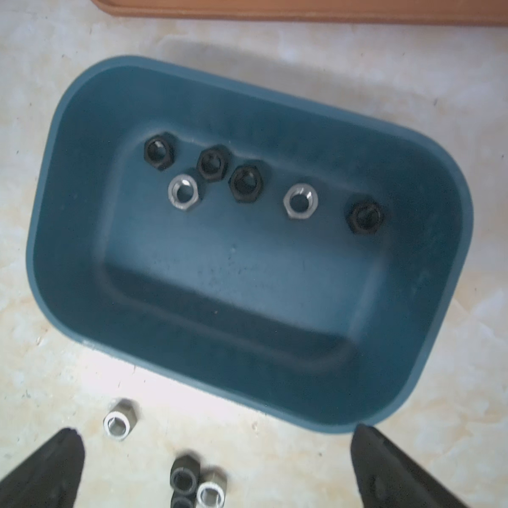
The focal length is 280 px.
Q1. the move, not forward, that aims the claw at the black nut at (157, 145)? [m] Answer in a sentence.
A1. Adjust 0.05 m left and 0.07 m up.

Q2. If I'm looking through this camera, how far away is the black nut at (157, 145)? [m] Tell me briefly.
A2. 0.22 m.

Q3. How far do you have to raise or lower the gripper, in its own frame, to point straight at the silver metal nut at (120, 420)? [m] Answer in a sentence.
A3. Move 0.14 m down.

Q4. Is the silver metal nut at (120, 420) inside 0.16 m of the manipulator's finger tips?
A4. no

